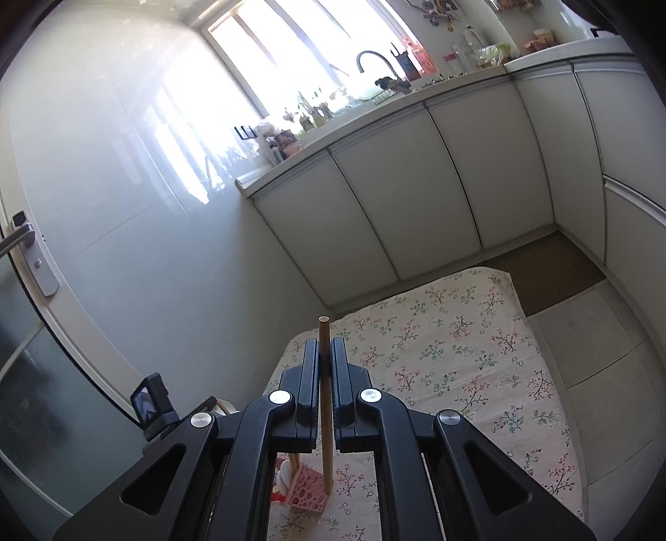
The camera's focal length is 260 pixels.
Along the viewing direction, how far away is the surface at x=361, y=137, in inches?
32.0 inches

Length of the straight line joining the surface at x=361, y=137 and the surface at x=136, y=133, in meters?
0.806 meters

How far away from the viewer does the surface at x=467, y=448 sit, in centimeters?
5.3 centimeters

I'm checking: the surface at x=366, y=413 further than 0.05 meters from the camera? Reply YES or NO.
YES

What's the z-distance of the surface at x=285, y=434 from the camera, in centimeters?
6.9 centimeters

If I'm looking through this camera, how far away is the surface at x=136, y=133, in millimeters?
575 millimeters

